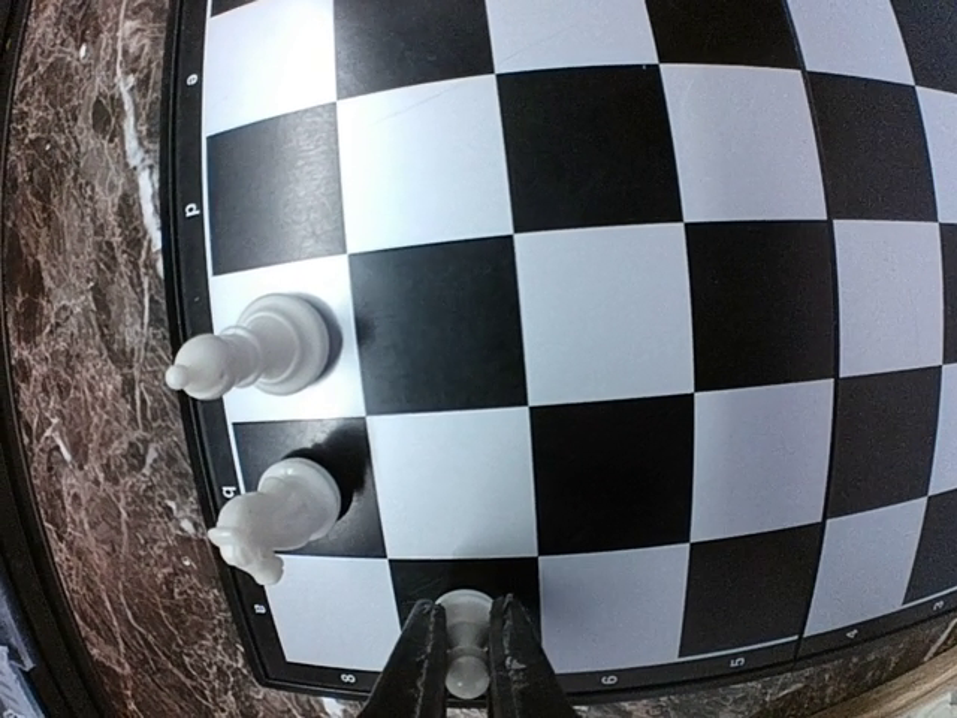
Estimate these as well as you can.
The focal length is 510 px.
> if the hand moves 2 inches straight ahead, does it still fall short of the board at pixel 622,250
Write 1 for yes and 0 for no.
0
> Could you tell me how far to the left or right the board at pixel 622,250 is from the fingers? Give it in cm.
Should be 2.8 centimeters right.
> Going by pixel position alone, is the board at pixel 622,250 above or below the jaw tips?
In the 2D image, the board at pixel 622,250 is above the jaw tips.
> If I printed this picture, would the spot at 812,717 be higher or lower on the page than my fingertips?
In the picture, the spot at 812,717 appears lower than the fingertips.
